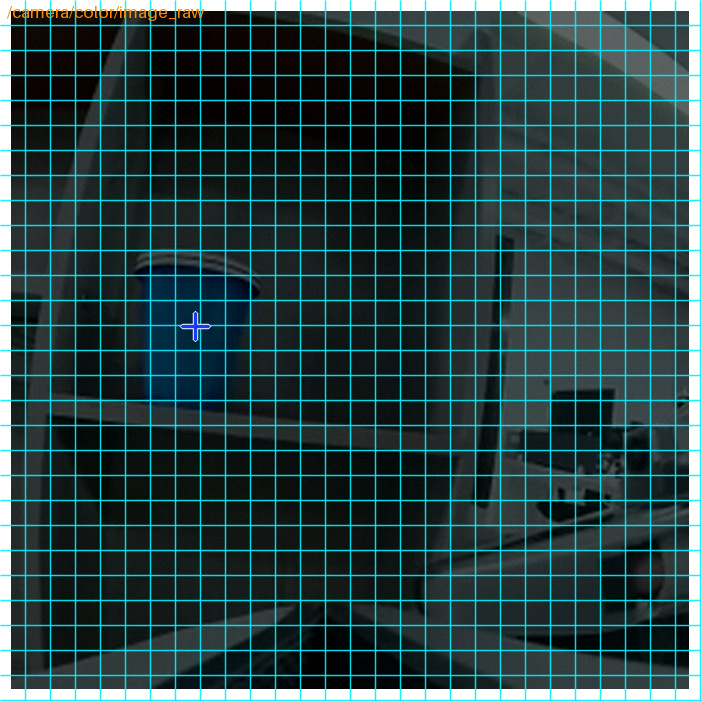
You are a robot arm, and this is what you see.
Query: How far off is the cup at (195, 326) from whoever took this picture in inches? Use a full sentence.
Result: Judging by eye, the cup at (195, 326) is 8.6 in from the camera.
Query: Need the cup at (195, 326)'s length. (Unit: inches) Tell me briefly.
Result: Along its longest axis, the cup at (195, 326) measures 3.3 in.
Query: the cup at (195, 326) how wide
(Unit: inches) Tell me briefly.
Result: The cup at (195, 326) is approximately 2.3 in in width.
